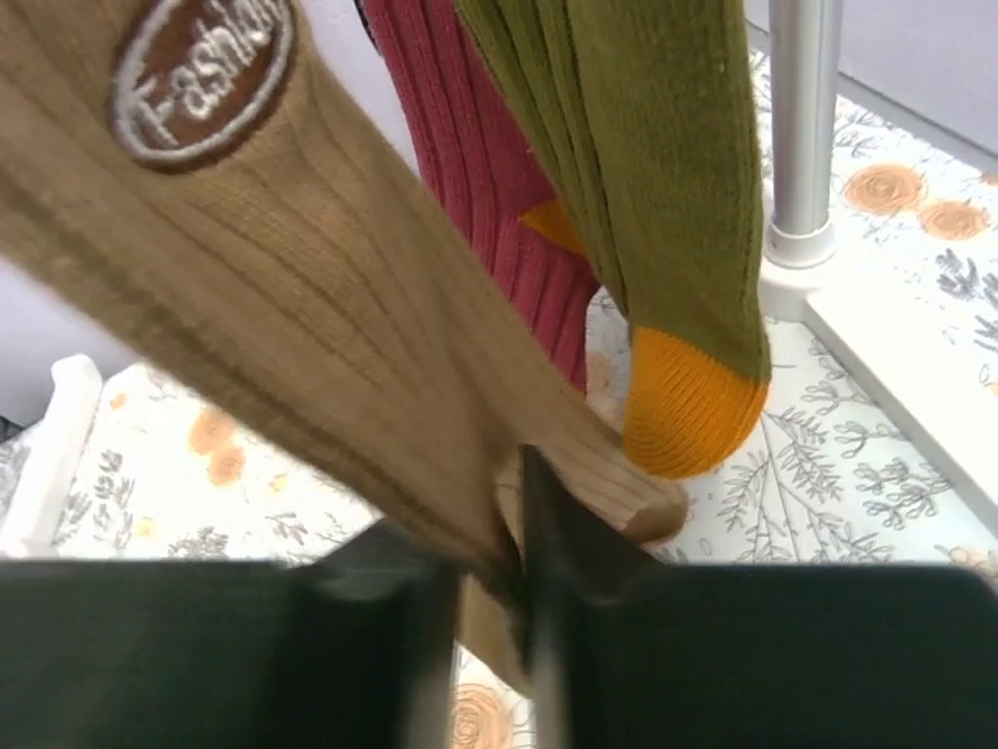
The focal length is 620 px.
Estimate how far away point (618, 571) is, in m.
0.07
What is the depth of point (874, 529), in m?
0.25
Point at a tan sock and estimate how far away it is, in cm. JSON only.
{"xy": [234, 222], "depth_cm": 6.1}
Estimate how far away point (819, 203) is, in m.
0.27
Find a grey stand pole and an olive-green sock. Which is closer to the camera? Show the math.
Grey stand pole: pixel (805, 27), depth ~ 20.9 cm
Olive-green sock: pixel (629, 94), depth ~ 10.0 cm
Depths: 10.0 < 20.9
Answer: olive-green sock
